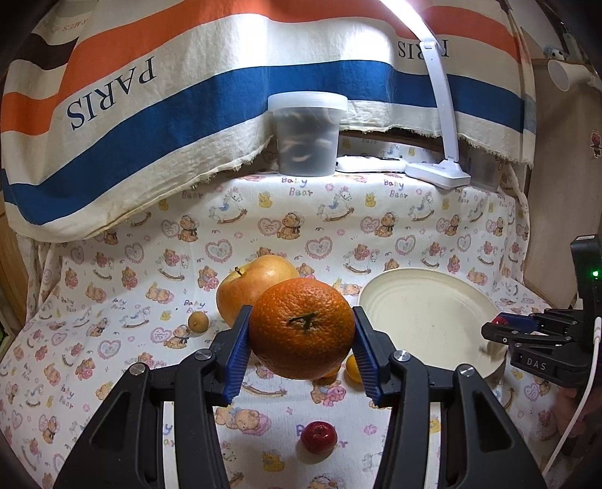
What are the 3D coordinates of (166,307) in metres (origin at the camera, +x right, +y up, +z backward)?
(-0.176, -0.075, -0.262)

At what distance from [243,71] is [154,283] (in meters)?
0.299

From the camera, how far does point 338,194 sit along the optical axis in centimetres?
27.5

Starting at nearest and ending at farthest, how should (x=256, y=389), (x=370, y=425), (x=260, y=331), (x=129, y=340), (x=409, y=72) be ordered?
(x=260, y=331) < (x=370, y=425) < (x=256, y=389) < (x=129, y=340) < (x=409, y=72)

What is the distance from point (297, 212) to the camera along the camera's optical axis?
0.278 m

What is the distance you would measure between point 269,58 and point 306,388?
38.4 centimetres

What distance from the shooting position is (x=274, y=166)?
336 mm

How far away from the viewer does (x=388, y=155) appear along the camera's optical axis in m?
0.374

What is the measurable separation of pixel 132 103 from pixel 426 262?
0.466m

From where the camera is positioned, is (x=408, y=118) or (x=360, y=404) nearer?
(x=360, y=404)

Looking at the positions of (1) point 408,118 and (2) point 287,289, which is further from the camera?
(1) point 408,118

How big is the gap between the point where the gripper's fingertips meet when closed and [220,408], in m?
0.119

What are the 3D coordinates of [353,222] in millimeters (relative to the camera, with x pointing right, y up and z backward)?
(71, 37, -296)

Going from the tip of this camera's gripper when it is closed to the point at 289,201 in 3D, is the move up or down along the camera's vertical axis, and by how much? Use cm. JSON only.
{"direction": "up", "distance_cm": 9.4}

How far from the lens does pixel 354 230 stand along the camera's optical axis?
302 mm

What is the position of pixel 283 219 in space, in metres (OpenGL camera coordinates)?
(-0.020, 0.038, -0.282)

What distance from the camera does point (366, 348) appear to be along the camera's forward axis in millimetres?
85

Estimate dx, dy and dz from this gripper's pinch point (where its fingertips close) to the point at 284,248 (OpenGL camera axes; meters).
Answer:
(-0.020, 0.038, -0.171)

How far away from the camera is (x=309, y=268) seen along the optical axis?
315mm

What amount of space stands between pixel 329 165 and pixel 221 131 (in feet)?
0.465

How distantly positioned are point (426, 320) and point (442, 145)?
1.222ft

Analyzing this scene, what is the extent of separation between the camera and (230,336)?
9.1 centimetres

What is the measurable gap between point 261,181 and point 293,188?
0.038m

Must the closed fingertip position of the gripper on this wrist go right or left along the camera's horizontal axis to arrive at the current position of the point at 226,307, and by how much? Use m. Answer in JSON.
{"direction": "left", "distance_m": 0.063}

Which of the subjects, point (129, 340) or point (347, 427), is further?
point (129, 340)

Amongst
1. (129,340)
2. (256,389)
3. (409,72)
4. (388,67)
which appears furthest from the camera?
(409,72)

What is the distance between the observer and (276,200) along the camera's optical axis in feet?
0.879
